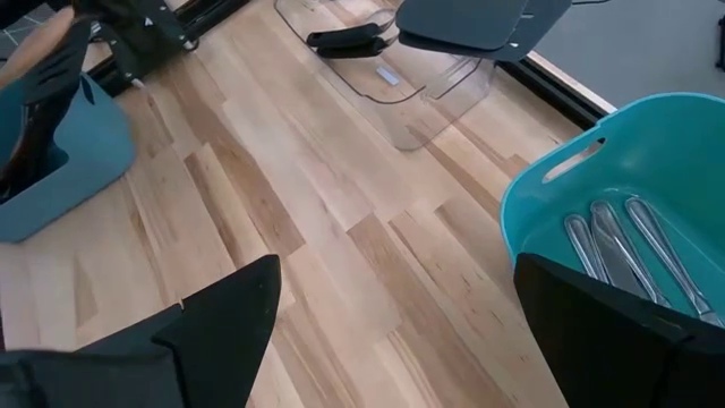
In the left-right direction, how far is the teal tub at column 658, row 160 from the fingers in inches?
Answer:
The lateral offset of the teal tub at column 658, row 160 from the gripper fingertips is 9.5 inches to the right.
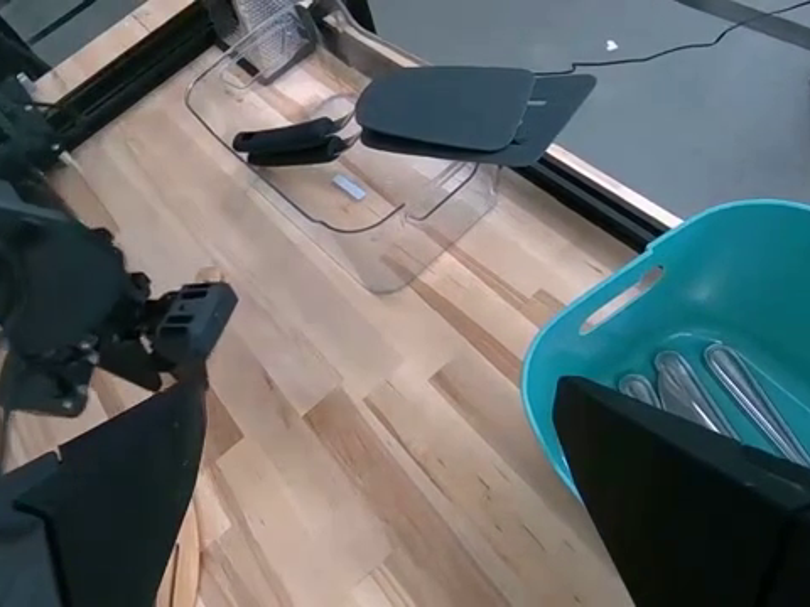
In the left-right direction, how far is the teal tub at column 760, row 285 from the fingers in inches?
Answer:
The lateral offset of the teal tub at column 760, row 285 from the gripper fingertips is 9.5 inches to the right.
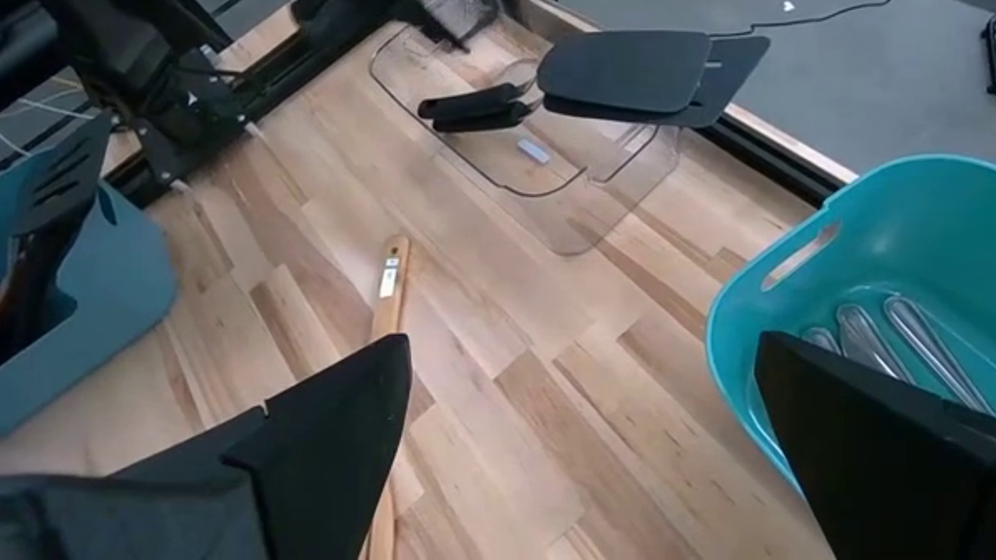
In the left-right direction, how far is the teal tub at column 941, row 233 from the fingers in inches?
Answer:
The lateral offset of the teal tub at column 941, row 233 from the gripper fingertips is 9.0 inches to the right.
